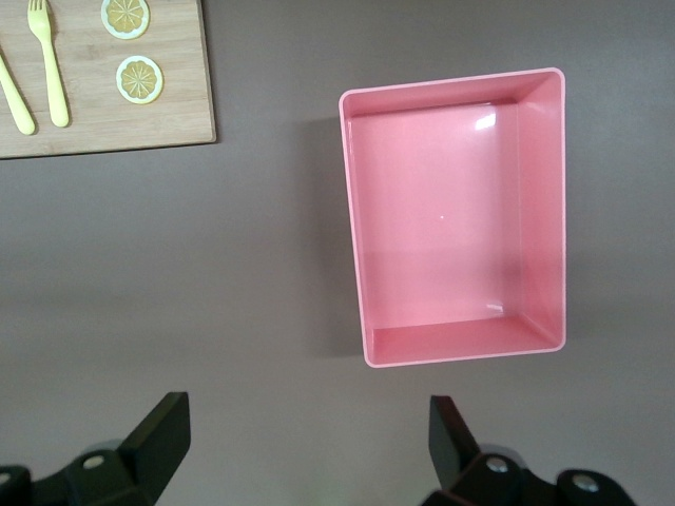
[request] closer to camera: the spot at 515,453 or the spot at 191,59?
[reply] the spot at 191,59
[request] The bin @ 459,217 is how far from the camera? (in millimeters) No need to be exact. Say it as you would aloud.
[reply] five hundred fifty-one millimetres
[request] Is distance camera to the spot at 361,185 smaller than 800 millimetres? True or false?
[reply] true
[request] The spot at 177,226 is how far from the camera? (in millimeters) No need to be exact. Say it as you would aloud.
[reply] five hundred sixty-four millimetres
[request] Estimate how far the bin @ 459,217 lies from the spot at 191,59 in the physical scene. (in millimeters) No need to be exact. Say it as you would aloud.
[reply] four hundred four millimetres
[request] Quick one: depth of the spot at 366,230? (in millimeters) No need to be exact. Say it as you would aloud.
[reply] five hundred fifty-six millimetres
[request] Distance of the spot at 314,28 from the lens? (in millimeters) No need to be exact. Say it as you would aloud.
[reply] five hundred thirteen millimetres
